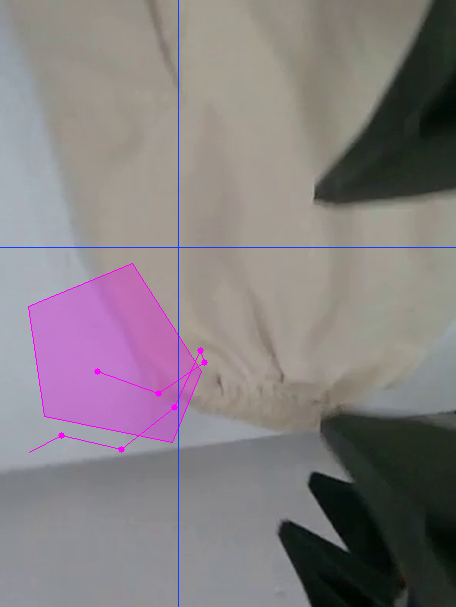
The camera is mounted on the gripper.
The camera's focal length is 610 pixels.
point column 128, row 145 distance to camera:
31.1 centimeters
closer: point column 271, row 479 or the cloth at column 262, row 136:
the cloth at column 262, row 136
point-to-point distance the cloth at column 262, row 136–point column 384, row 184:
19.8 centimeters
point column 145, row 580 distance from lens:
72.6 centimeters
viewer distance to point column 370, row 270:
41.3 centimeters
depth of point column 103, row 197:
34.7 centimeters
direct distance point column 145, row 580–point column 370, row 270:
50.7 centimeters
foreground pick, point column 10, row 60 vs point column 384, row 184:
point column 384, row 184
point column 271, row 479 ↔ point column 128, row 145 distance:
57.9 centimeters
